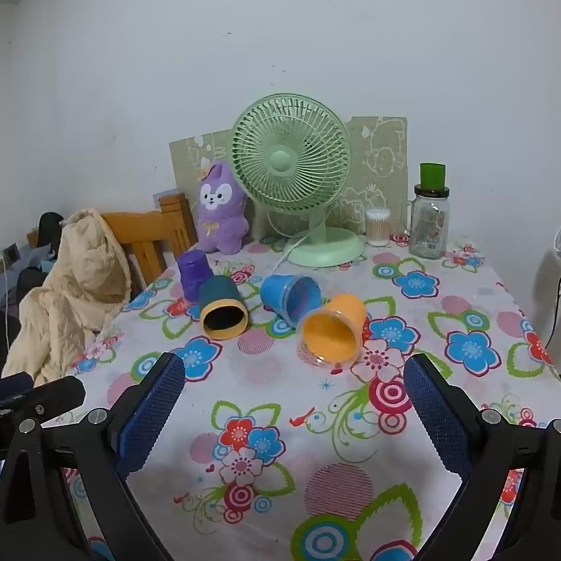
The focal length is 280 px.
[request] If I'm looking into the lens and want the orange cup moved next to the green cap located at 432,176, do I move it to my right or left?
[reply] left
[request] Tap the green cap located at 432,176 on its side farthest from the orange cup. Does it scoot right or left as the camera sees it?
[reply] left
